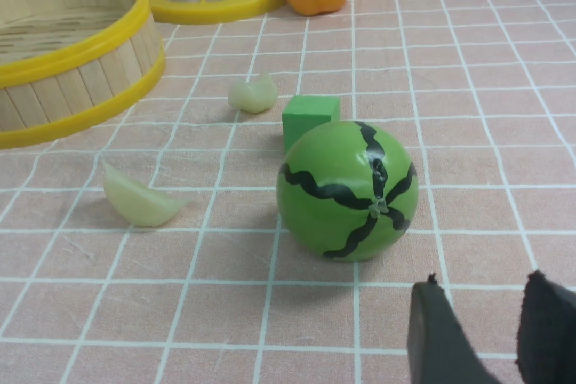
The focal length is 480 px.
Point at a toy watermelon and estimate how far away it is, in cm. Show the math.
Position in the image: (347, 177)
Edge pixels: (285, 160), (411, 220)
Size in pixels = sqrt((411 - 285)**2 + (220 - 160)**2) = 140 px
Actual size ~ 7.0 cm
Distance from the camera = focal length * actual size / size in pixels = 480 * 7.0 / 140 = 24.0 cm
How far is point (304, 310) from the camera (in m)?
0.26
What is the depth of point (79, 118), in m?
0.41
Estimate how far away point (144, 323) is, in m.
0.27
